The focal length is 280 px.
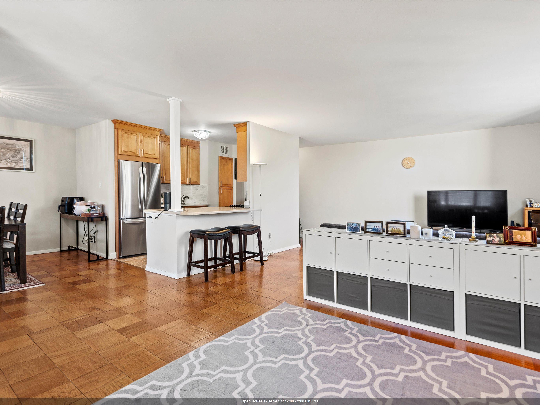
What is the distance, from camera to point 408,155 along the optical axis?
6.61m

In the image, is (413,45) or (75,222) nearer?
(413,45)

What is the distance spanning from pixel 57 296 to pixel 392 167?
22.2 feet

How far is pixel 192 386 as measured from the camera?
67.6 inches

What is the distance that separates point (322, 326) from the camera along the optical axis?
8.09 feet

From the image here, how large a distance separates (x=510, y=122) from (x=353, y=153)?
325 cm

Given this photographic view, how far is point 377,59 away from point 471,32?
0.79 metres

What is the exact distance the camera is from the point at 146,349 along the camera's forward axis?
217 cm

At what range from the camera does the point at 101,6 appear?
2094mm

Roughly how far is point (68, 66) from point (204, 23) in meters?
1.83

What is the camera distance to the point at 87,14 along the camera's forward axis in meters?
2.20

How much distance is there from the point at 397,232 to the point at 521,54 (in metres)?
2.08

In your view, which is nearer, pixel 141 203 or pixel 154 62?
pixel 154 62

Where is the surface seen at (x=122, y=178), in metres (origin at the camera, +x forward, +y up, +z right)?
(5.43, 0.46, -2.76)

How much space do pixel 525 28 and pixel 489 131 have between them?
167 inches

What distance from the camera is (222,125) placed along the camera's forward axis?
5.65 m

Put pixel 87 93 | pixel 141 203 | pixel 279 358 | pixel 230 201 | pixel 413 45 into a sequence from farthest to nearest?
pixel 230 201, pixel 141 203, pixel 87 93, pixel 413 45, pixel 279 358

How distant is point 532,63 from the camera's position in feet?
9.10

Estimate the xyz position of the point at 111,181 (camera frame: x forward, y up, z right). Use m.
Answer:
(5.38, 0.39, -2.93)

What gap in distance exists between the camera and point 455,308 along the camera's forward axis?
2.20 m

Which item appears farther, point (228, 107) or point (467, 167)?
point (467, 167)

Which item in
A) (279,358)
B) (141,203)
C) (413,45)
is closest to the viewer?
(279,358)

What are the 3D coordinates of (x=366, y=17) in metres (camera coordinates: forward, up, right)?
(2.14, 1.41, 0.74)
